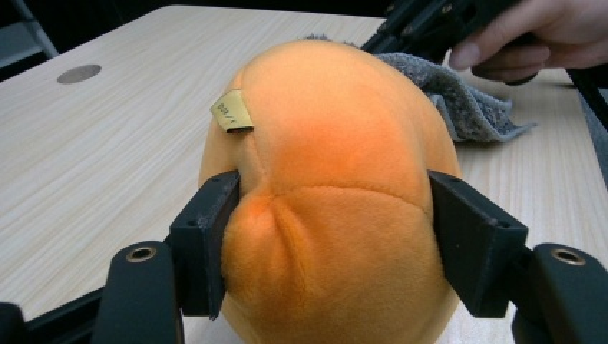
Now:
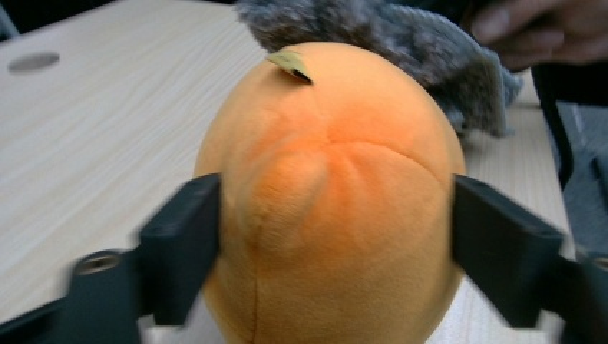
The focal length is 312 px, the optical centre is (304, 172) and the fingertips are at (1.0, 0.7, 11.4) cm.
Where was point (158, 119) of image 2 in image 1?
[195, 118]
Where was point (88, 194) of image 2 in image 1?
[136, 188]
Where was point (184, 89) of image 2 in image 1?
[217, 89]
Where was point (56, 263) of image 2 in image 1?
[115, 249]
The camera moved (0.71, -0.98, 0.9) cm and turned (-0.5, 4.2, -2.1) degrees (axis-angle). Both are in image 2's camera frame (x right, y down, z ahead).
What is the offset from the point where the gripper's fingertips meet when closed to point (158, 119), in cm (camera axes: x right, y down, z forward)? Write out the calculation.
Same point in image 1: (195, 118)
Lens distortion: small
Corrected for the turn = (195, 118) rotated by (0.5, -4.2, 2.1) degrees = (171, 109)
Shift in x = 171 - 158 = 13 px
Pixels from centre = 171 - 304 = -133 px
Depth = (focal length · move right - pixels from centre · move ahead) / shift = (312 · 0.71 - (-133) · 0.9) / 13 = (221.52 - (-119.7)) / 13 = 341.22 / 13 = 26.2 cm
Right of the camera = (x - centre x) · depth / focal length = (158 - 304) · 26.2 / 312 = -12.3 cm
Down from the camera = (y - centre y) · depth / focal length = (119 - 172) · 26.2 / 312 = -4.5 cm
From the fingertips = (right, down, depth) - fingertips = (-12.3, -4.5, 26.2) - (1.0, 0.7, 11.4) = (-13.3, -5.2, 14.8) cm
Between the fingers? no
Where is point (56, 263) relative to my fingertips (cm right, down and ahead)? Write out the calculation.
Same point in image 1: (115, 249)
Lens distortion: small
Corrected for the turn = (115, 249) rotated by (0.5, -4.2, 2.1) degrees = (80, 242)
Shift in x = 80 - 56 = 24 px
Pixels from centre = 80 - 304 = -224 px
Depth = (focal length · move right - pixels from centre · move ahead) / shift = (312 · 0.71 - (-224) · 0.9) / 24 = (221.52 - (-201.6)) / 24 = 423.12 / 24 = 17.6 cm
Right of the camera = (x - centre x) · depth / focal length = (56 - 304) · 17.6 / 312 = -14.0 cm
Down from the camera = (y - centre y) · depth / focal length = (263 - 172) · 17.6 / 312 = 5.1 cm
From the fingertips = (right, down, depth) - fingertips = (-14.0, 5.1, 17.6) - (1.0, 0.7, 11.4) = (-15.0, 4.4, 6.2) cm
Between the fingers? no
